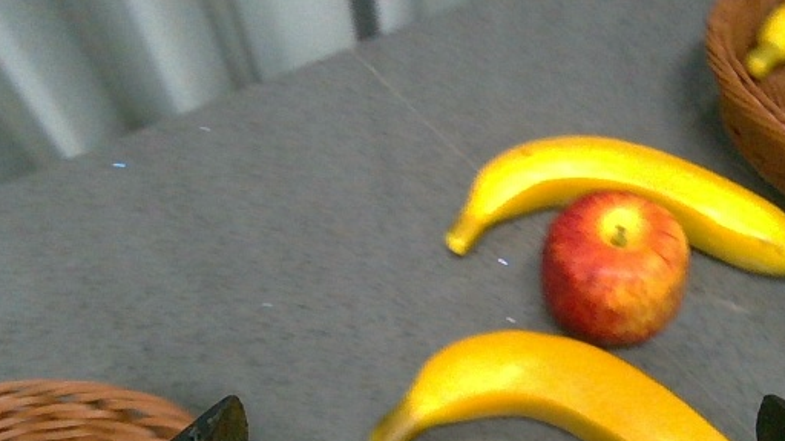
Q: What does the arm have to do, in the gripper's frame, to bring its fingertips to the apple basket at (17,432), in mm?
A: left: 171mm, down: 102mm, forward: 94mm
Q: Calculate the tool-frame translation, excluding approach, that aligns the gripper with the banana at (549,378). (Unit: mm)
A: right: 39mm, down: 103mm
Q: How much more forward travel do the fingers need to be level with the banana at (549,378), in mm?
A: 128mm
